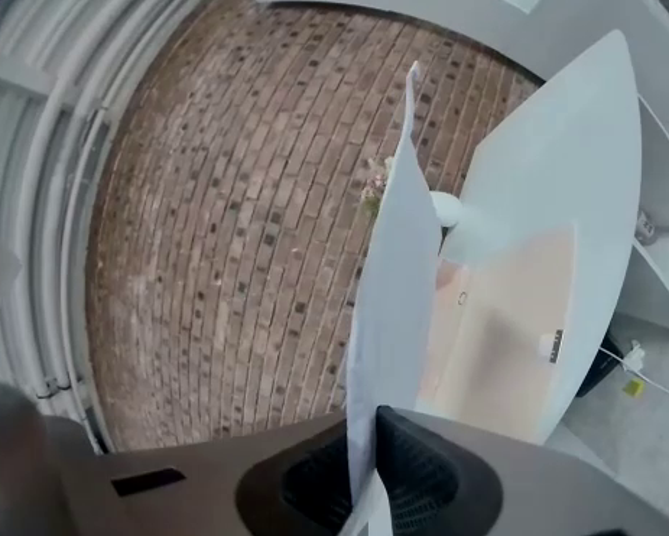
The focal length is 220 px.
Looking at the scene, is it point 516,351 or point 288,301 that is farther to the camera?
point 288,301

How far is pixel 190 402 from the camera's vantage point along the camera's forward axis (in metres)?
0.967

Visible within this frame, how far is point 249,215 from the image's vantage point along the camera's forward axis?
882 millimetres

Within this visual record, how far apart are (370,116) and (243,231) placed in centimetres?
68.1

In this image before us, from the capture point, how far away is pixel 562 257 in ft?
0.685

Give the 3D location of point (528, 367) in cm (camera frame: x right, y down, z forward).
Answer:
(25.4, 12.7, 20.3)

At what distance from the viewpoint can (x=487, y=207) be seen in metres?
0.495

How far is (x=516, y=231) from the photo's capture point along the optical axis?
33.9 cm

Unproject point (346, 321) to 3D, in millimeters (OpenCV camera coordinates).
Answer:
(42, 205, 828)

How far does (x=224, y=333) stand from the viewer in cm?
90.9

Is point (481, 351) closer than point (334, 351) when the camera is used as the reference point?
Yes

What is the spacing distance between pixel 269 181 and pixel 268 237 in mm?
225

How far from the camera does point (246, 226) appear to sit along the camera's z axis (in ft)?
2.902

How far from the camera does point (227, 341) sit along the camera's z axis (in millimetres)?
909

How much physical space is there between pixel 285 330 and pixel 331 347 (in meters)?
0.199

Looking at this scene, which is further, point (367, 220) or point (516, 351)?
point (367, 220)

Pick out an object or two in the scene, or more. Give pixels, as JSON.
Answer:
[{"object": "sheet", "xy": [393, 262]}]

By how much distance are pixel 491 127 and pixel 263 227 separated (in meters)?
1.042
